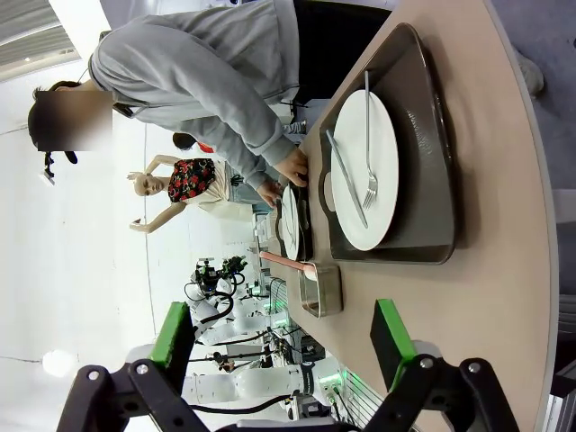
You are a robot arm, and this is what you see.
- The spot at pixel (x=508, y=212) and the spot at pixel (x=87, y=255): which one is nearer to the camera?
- the spot at pixel (x=508, y=212)
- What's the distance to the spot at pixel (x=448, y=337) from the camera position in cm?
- 34.1 cm
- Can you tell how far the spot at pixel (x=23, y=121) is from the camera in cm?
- 373.3 cm
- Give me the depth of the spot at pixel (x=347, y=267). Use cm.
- 66.7 cm
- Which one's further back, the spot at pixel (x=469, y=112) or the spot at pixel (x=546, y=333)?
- the spot at pixel (x=469, y=112)
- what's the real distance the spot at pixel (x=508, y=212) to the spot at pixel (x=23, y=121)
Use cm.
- 579.8 cm
